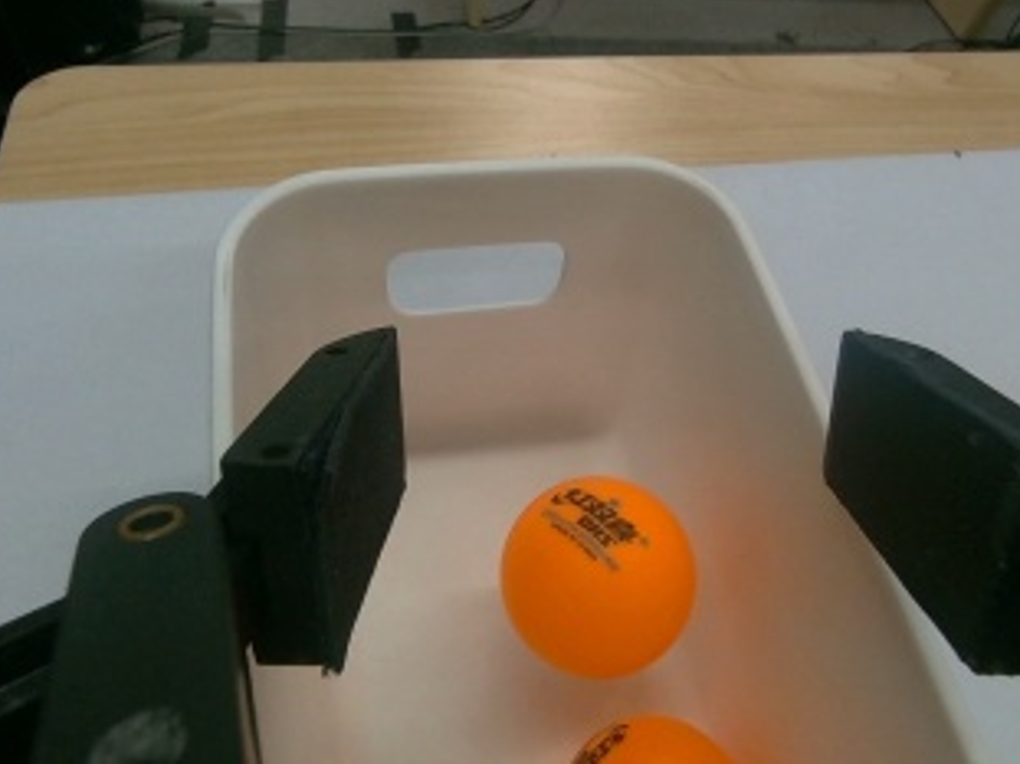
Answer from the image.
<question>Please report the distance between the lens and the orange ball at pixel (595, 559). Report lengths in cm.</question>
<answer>14.1</answer>
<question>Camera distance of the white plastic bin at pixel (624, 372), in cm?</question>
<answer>19.5</answer>
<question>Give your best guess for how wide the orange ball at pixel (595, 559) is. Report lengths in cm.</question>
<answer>4.0</answer>
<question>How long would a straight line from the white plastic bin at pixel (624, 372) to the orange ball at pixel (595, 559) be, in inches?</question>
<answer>2.6</answer>
